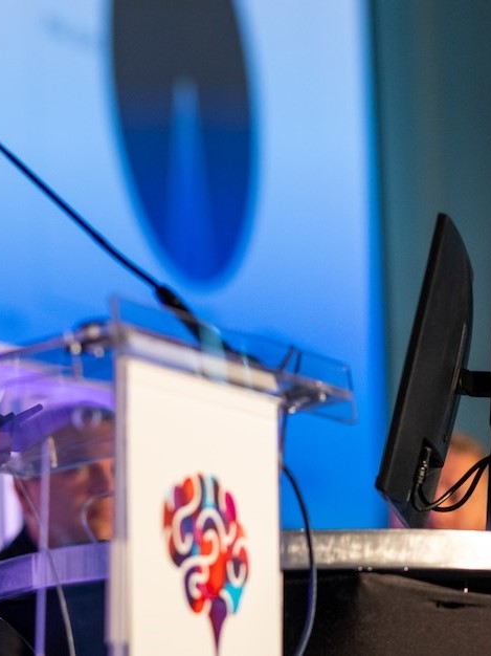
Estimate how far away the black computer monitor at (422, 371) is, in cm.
638.2
